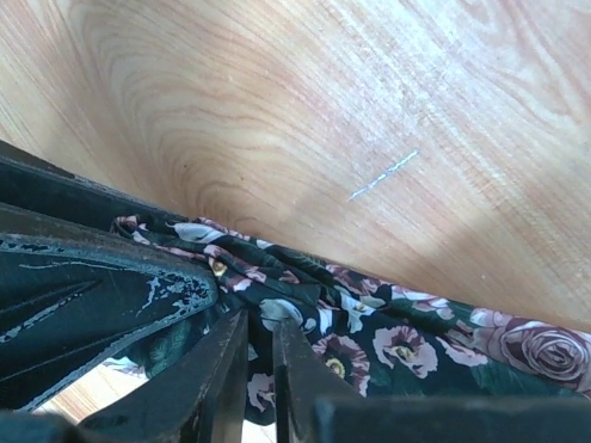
> For alignment with the rose-printed fabric located at [402, 342], what lateral step should the arm take? (Unit: millimeters) No need to be exact.
Right 39 millimetres.
> Quick one: depth of the rose-printed fabric located at [402, 342]? (Unit: millimeters) No need to be exact.
Approx. 138 millimetres.
